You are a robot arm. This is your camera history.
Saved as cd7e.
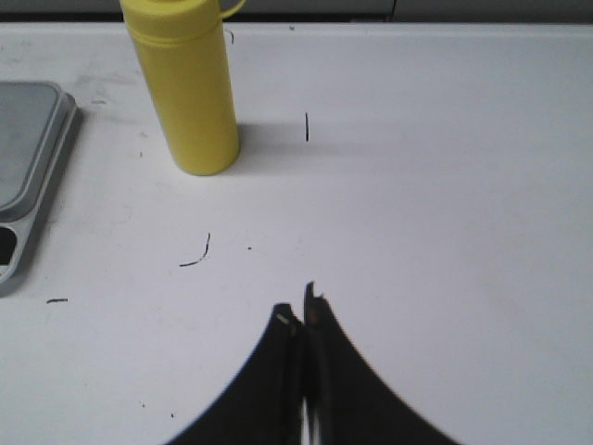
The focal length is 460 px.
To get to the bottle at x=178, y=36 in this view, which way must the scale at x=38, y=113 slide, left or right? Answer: Right.
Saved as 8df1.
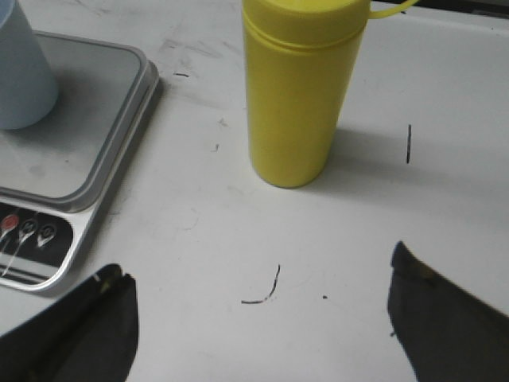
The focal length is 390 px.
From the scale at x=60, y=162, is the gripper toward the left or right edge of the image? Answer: Right.
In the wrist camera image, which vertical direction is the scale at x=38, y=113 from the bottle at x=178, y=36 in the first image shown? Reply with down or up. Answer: Down.
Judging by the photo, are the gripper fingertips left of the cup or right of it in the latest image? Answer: Right.
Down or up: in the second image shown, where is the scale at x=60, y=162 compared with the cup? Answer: Down.
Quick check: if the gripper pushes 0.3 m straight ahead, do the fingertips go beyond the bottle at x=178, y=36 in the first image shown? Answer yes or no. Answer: Yes.
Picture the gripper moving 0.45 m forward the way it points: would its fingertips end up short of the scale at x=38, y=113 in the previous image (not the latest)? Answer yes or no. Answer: No.
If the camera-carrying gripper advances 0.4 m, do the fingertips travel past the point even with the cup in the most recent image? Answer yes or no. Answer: Yes.
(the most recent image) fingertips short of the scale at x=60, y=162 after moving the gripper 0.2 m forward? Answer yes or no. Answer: No.
